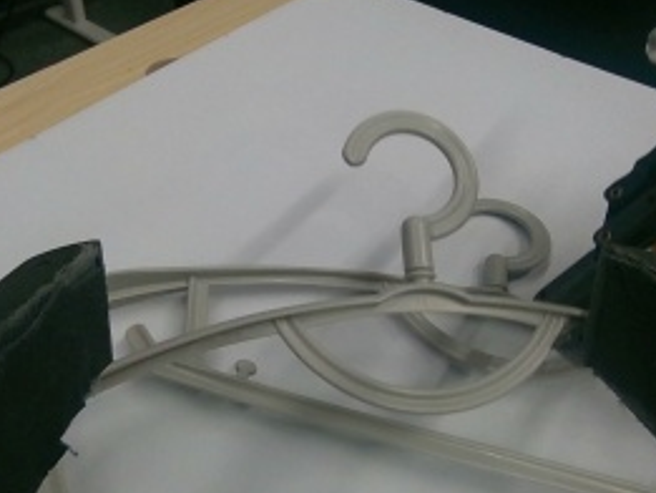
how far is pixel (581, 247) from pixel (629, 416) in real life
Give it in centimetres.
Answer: ~11.2 cm
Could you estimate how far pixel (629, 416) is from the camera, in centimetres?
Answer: ~27.4 cm
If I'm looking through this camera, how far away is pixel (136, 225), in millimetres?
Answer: ~314 mm
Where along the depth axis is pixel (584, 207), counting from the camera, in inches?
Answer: ~14.8 in
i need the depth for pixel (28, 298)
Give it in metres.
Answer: ~0.070 m
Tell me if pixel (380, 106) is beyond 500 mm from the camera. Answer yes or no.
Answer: no
